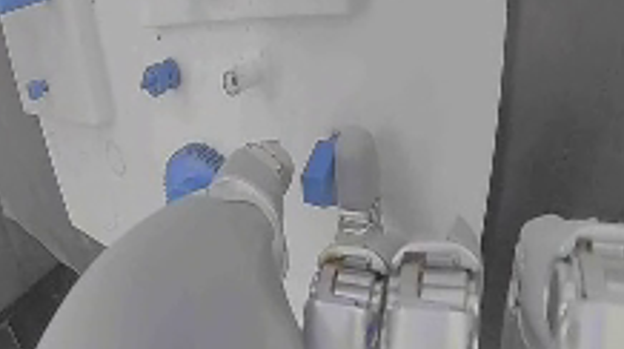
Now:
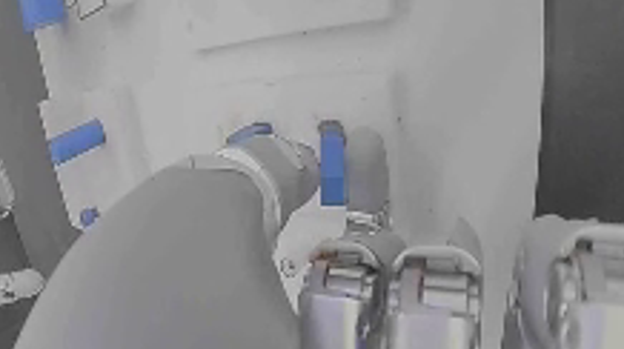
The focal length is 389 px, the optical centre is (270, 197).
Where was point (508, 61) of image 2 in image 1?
out of view
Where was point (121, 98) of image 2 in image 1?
out of view
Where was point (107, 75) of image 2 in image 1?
out of view
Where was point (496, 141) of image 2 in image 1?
out of view
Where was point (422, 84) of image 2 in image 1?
out of view
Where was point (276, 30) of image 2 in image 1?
out of view
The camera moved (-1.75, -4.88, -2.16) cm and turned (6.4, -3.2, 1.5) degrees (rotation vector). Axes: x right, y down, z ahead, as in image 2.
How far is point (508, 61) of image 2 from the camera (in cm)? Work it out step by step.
In image 1: out of view, so can't triangulate
Depth ≈ 11.1 cm
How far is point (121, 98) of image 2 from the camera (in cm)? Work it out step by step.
In image 1: out of view, so can't triangulate
Depth ≈ 24.2 cm
